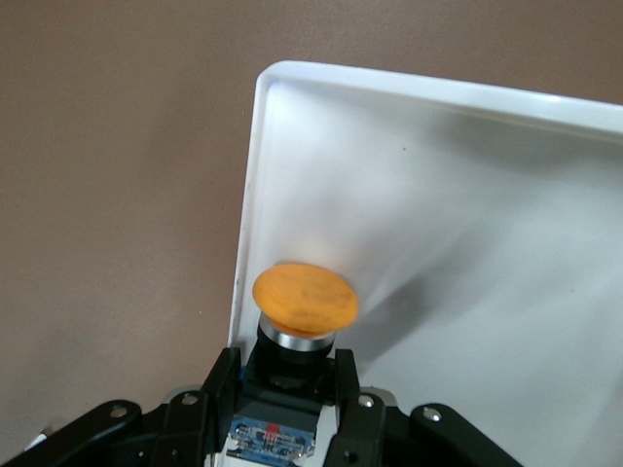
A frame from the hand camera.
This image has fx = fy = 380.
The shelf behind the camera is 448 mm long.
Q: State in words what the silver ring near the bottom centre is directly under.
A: The silver ring is directly under the rounded orange piece.
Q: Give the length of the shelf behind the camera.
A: The shelf is 448 mm long.
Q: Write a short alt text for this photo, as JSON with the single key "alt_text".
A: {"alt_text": "A rounded orange piece at the tip of a black robotic device, seen against a pale container on a brown surface."}
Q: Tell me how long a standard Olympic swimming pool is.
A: 50 metres
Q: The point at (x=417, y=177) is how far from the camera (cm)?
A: 13.8
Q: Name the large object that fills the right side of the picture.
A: It is a white tray with a raised rim.
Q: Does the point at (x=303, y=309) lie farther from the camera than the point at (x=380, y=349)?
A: No
